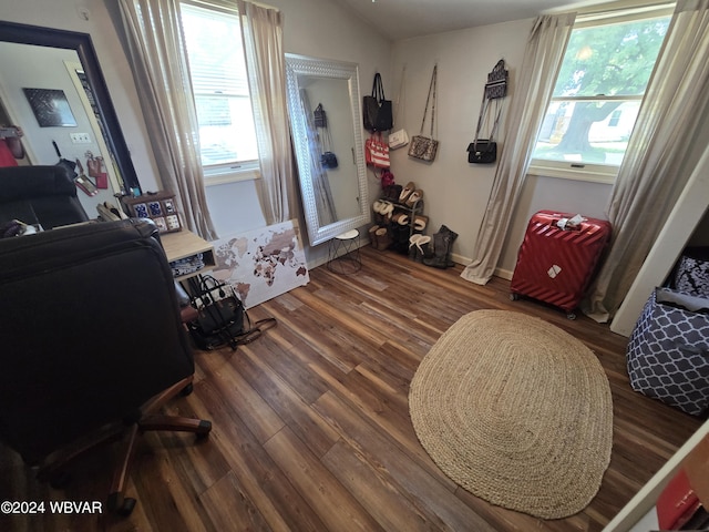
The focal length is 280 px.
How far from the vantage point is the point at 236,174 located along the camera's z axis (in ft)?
7.14

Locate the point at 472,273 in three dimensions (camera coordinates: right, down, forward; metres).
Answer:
(1.20, 0.07, 2.81)

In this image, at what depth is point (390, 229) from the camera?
3.32 metres

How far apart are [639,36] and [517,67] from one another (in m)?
0.68

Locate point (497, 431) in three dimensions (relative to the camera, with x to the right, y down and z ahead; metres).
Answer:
(0.74, 0.85, 1.42)

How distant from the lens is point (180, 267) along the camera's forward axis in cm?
164

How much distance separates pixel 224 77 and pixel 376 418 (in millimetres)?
2483

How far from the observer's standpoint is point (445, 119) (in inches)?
106

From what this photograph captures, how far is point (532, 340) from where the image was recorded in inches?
77.8

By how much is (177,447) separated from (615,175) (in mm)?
3221

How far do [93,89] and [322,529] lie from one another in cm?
244

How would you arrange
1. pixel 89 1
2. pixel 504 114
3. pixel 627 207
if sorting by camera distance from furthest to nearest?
pixel 504 114 → pixel 627 207 → pixel 89 1

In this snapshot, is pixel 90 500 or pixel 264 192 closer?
pixel 90 500

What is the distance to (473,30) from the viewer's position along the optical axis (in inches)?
91.0

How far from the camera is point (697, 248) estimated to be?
177 centimetres

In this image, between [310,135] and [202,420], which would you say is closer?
[202,420]

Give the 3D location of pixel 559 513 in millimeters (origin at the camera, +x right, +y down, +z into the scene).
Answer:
(843, 1015, 1131)

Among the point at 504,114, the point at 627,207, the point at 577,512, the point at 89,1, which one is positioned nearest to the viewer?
the point at 577,512

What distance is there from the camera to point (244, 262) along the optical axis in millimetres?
2297

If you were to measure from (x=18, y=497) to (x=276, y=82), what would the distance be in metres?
2.72

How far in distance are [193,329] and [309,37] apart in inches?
98.5

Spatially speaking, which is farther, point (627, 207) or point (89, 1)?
point (627, 207)

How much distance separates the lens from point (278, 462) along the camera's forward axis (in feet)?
4.30
